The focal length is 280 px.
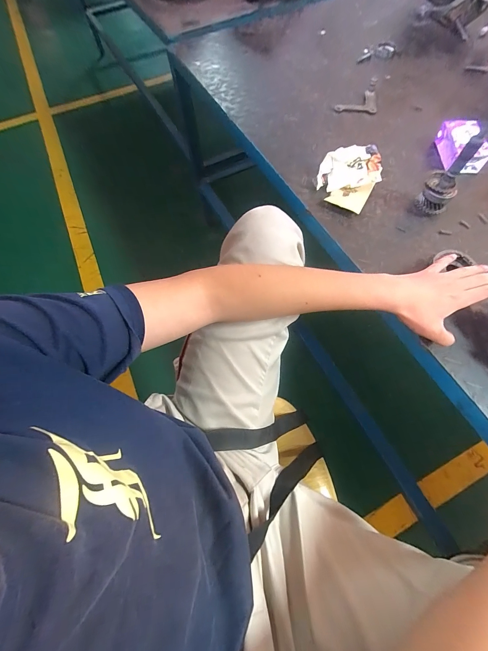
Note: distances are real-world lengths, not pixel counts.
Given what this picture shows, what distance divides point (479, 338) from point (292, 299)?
0.984 ft

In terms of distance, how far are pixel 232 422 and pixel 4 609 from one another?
0.316 meters

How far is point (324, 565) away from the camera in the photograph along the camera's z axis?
36.6cm

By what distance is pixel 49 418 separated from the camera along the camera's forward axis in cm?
23.7

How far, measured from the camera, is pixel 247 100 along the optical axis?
2.283 ft

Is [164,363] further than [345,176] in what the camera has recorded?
Yes

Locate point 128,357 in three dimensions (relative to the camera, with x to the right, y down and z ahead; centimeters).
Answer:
(-12.9, 3.4, 30.9)

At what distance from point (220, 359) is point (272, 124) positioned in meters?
0.602

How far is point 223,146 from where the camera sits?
1.222 m

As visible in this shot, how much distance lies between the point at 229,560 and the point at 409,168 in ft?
2.409

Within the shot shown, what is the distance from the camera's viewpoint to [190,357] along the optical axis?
0.453m

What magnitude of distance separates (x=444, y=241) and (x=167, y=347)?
2.110ft

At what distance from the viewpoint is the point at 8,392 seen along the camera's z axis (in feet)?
0.696

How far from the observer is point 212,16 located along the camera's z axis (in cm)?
103.6

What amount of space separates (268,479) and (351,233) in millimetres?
439

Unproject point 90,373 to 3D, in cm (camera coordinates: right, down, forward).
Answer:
(-14.8, 4.6, 26.7)

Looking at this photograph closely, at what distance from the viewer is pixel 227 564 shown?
32.5cm

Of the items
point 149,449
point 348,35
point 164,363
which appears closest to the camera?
point 149,449

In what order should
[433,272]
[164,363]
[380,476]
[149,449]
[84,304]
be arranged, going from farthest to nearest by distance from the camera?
[380,476] → [164,363] → [433,272] → [149,449] → [84,304]

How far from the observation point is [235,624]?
30.4cm

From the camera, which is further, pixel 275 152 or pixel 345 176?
pixel 275 152

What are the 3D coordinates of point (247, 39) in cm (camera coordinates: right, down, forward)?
(0.9, -88.7, 83.0)

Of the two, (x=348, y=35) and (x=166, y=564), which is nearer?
(x=166, y=564)
